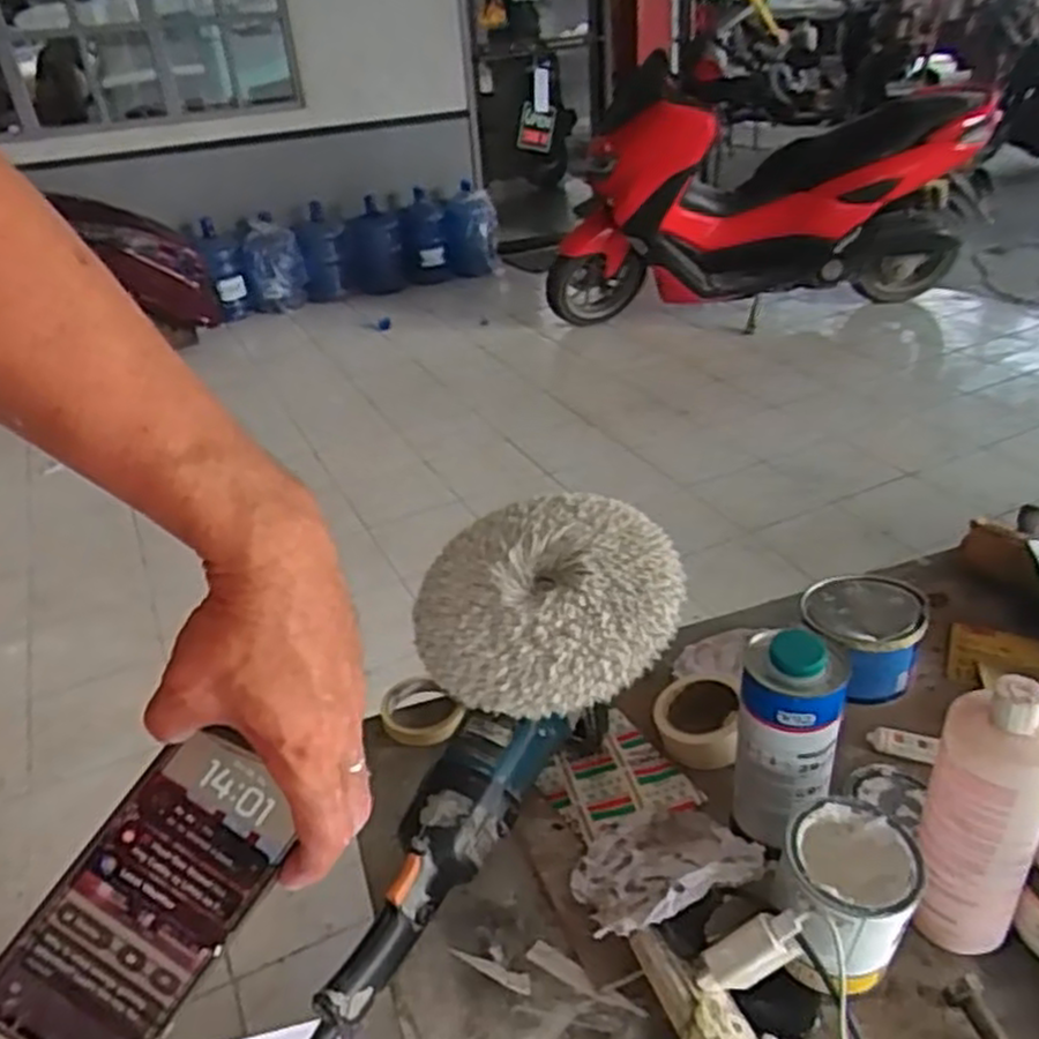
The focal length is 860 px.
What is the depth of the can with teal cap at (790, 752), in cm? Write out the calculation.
Endpoints: (797, 627), (777, 851)
Actual size ≈ 19.6 cm
Apparent size = √((797 − 777)² + (851 − 627)²) = 225 px
Depth = focal length × actual size / apparent size = 860 × 19.6 / 225 = 74.9 cm
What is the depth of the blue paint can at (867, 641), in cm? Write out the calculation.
Endpoints: (800, 616), (929, 616)
Actual size ≈ 14.8 cm
Apparent size = 929 − 800 = 129 px
Depth = focal length × actual size / apparent size = 860 × 14.8 / 129 = 98.7 cm
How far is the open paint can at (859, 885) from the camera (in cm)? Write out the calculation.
Endpoints: (850, 797), (850, 997)
Actual size ≈ 15.8 cm
Apparent size = 997 − 797 = 200 px
Depth = focal length × actual size / apparent size = 860 × 15.8 / 200 = 67.9 cm
